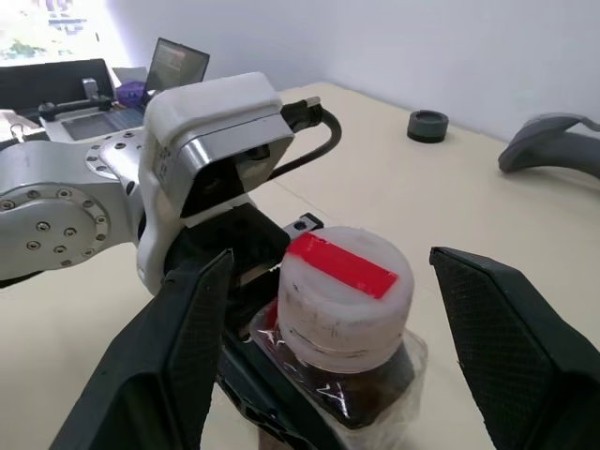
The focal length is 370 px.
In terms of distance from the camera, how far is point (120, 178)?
0.192 meters

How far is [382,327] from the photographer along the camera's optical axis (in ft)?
0.314

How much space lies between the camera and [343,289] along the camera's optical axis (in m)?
0.098

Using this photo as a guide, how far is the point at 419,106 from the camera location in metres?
0.705

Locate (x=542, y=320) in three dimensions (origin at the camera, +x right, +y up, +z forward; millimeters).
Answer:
(44, -17, 65)

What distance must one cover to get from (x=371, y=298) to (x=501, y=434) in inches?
1.54

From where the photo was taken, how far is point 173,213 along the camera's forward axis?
0.148 m

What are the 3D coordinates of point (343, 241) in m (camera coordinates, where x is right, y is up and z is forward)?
(0.014, -0.005, 0.111)

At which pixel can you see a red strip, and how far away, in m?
(344,278), 0.100 m

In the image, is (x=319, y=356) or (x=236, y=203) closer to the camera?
(x=319, y=356)

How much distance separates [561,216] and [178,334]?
48.4 cm

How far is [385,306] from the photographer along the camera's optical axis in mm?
96

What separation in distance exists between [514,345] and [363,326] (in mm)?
36

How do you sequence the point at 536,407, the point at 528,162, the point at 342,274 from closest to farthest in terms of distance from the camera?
1. the point at 536,407
2. the point at 342,274
3. the point at 528,162

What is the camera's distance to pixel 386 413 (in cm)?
10.9

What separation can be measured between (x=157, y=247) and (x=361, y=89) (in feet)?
2.389

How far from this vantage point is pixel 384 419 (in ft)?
0.360

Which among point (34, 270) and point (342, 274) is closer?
point (342, 274)
